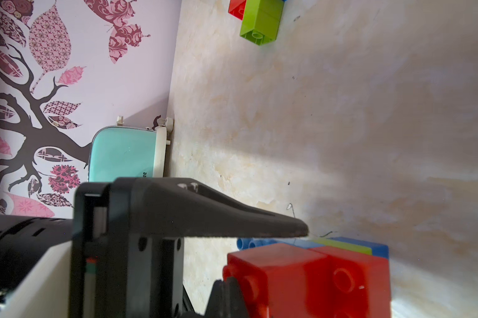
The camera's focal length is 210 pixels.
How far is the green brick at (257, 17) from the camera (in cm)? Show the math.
True size ≈ 4.1 cm
Endpoints: (243, 15), (279, 22)
Size in the image = sqrt((279 - 243)^2 + (22 - 15)^2) = 37 px
Depth = focal length * true size / size in the image = 210 * 4.1 / 37 = 23.3 cm
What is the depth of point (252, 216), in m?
0.094
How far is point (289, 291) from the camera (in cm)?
8.8
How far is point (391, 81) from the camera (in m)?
0.137
